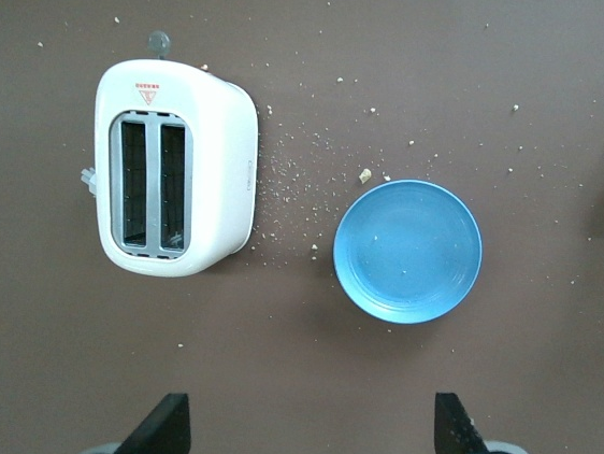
Which side of the frame should the arm head for if it wants to avoid the blue plate at pixel 406,242: right or left?
Answer:
Left
If only the right half of the picture were kept, would the blue plate at pixel 406,242 be cropped out?
Answer:
No
